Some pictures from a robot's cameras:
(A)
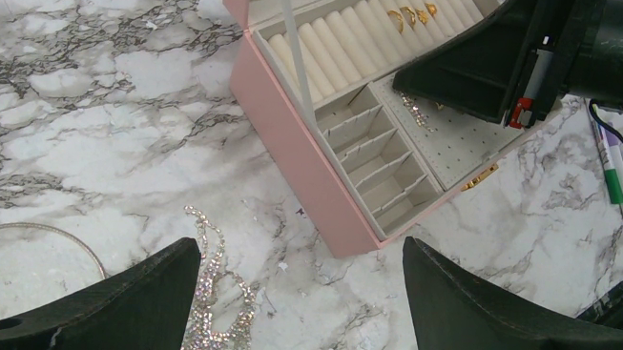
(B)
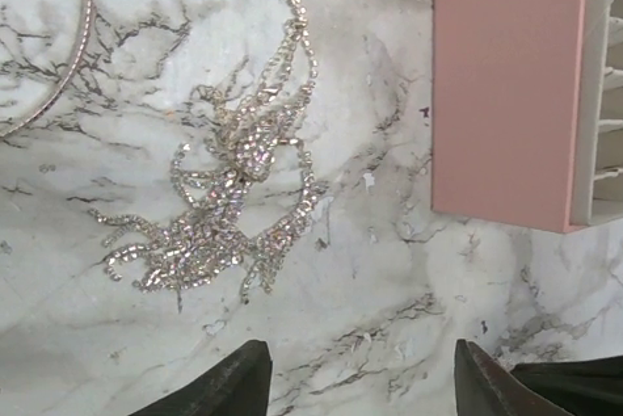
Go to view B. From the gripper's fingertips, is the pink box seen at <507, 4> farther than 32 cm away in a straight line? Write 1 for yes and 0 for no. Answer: 0
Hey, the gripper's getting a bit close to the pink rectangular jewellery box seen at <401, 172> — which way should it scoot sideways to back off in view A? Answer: Left.
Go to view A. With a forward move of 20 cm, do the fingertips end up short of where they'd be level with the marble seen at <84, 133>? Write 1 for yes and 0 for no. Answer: 0
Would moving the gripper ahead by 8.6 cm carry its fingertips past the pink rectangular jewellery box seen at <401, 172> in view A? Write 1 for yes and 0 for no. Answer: 0
